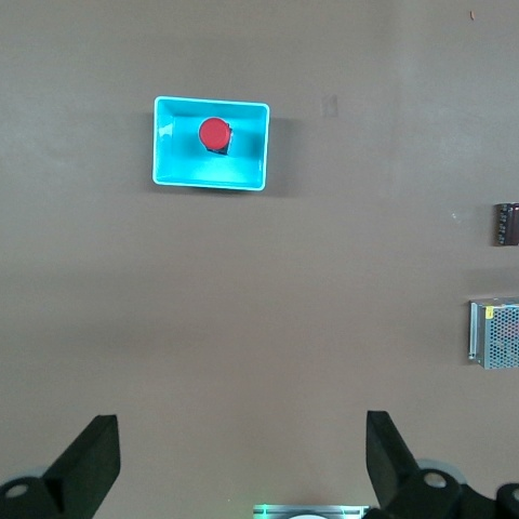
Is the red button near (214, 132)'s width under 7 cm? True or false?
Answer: True.
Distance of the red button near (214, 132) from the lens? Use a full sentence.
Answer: The distance between the lens and the red button near (214, 132) is 51.4 cm.
